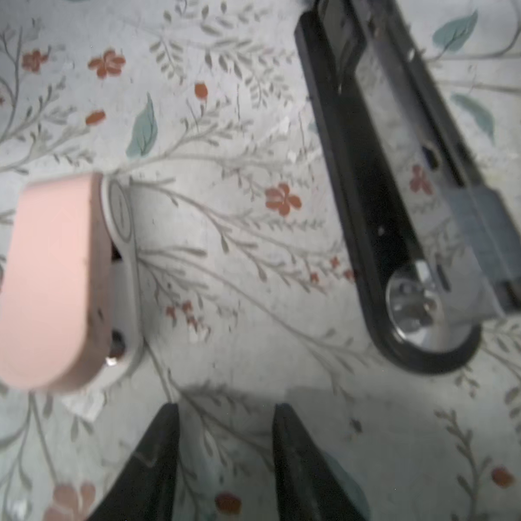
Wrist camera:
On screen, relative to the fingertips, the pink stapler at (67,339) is higher.
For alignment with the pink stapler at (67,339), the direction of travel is left.
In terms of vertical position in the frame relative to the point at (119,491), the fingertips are further up.
